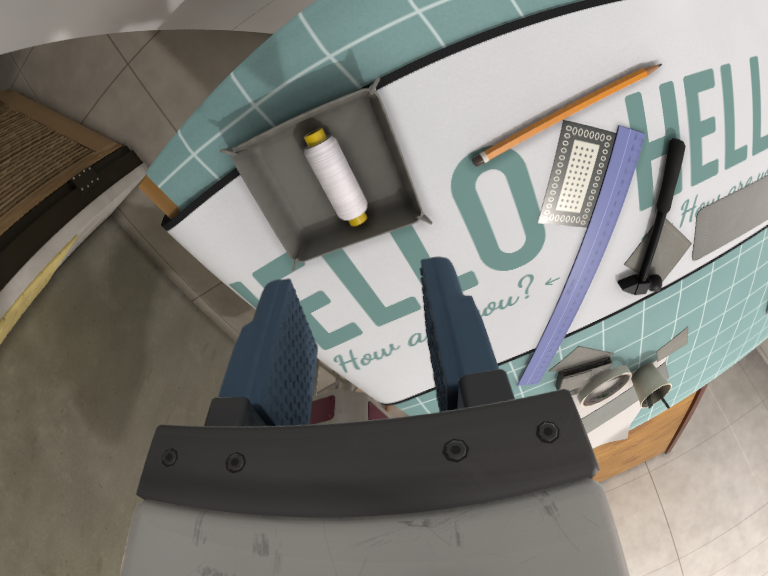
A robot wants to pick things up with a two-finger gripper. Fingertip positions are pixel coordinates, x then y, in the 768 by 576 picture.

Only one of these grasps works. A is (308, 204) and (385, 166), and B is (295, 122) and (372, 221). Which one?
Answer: A

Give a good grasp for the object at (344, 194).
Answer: [[309, 185], [368, 159]]

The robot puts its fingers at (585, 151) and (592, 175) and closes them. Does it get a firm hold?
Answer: No

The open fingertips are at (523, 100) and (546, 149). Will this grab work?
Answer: Yes

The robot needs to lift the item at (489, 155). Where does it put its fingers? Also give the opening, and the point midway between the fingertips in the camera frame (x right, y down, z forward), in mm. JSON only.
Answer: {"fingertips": [[561, 87], [576, 125]], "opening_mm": 31, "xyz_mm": [128, -125, 197]}

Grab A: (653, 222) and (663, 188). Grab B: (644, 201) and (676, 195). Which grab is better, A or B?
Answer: B

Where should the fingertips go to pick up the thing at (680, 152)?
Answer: [[642, 218], [667, 221]]

